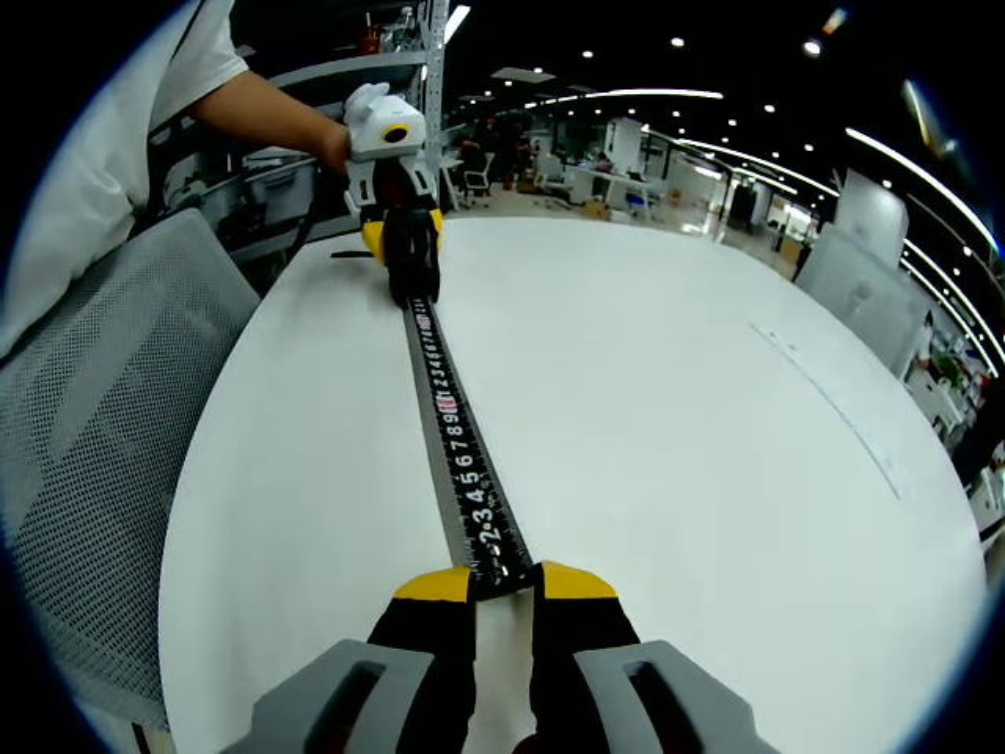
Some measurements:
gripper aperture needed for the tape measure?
0.029 m
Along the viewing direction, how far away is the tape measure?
0.118 m
